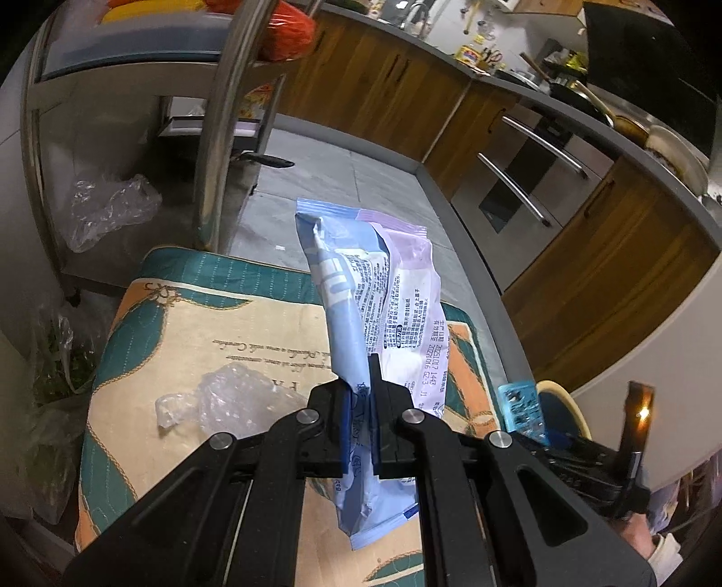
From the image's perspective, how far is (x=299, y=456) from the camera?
0.064 metres

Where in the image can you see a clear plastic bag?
(108,211)

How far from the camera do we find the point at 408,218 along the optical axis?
3.883ft

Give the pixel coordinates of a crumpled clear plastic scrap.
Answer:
[225, 398]

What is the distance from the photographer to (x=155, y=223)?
1.512ft

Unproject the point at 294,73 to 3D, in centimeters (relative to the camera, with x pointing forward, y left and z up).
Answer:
(108.2, 33.3, 116.6)

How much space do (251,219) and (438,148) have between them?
1.199m

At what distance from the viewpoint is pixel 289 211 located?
0.858 metres

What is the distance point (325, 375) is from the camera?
297mm

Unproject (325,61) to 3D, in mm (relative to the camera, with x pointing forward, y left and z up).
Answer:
(1049, 170, 1214)

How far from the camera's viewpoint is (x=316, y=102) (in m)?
1.233

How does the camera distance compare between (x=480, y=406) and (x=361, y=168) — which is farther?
(x=361, y=168)

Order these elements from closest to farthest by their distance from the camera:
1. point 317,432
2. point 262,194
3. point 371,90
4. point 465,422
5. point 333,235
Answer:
1. point 317,432
2. point 333,235
3. point 465,422
4. point 262,194
5. point 371,90

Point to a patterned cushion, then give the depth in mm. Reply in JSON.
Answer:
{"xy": [216, 325], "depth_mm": 274}

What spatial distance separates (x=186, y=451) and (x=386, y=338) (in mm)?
208

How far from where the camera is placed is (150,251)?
290mm

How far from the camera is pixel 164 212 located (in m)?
0.489

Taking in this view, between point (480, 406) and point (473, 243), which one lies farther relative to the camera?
point (473, 243)

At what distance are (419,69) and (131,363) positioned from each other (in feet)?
5.469

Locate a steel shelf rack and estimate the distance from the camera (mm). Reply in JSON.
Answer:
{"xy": [221, 113], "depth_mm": 204}

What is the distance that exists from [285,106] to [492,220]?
121.0cm
